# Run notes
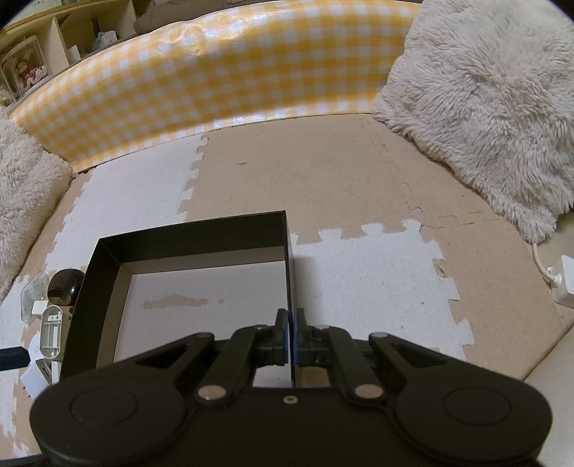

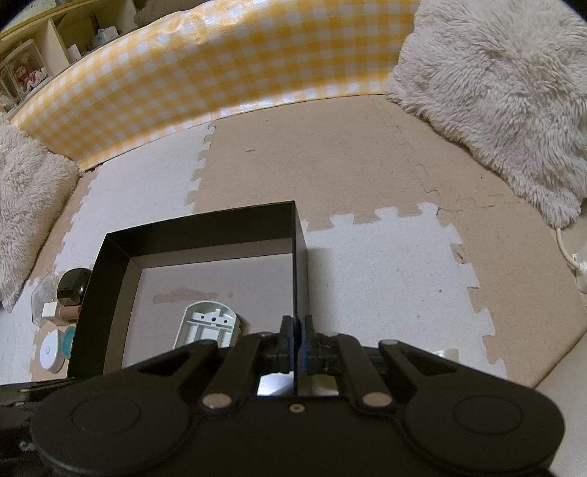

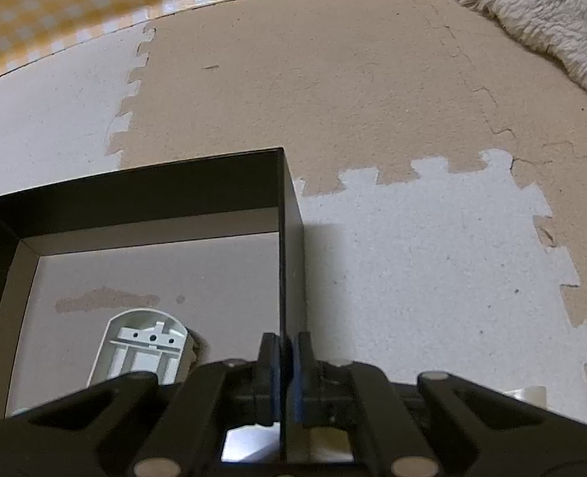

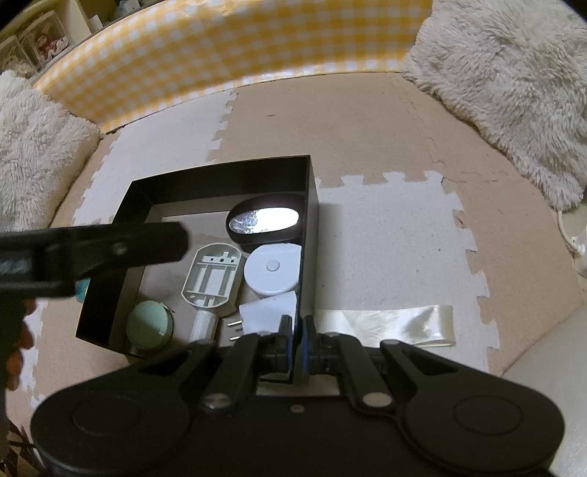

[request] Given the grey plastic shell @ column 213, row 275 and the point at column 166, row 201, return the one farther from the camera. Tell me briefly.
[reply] The point at column 166, row 201, I'd say.
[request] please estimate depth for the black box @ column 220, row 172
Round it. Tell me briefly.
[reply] Roughly 0.24 m.
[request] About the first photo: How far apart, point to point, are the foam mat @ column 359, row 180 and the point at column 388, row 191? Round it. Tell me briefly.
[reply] Around 0.04 m, point to point.
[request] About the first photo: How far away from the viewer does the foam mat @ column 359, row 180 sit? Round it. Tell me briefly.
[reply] Maybe 0.33 m.
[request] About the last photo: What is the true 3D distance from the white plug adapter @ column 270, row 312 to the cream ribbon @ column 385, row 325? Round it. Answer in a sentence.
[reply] It's about 0.09 m.
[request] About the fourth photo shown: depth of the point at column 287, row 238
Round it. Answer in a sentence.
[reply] It's about 0.24 m away.
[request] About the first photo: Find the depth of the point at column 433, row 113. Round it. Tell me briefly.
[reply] About 0.30 m.
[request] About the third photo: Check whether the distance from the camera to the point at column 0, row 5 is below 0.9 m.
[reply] Yes
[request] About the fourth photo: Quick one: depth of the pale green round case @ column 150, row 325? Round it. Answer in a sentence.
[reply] That's 0.23 m.
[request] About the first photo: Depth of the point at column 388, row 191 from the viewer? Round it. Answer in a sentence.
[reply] I'd estimate 0.32 m.
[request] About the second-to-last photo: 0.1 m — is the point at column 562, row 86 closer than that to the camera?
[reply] No
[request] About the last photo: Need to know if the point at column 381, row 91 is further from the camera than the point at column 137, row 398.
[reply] Yes
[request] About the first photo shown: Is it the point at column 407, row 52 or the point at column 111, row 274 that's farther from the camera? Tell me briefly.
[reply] Looks like the point at column 407, row 52.
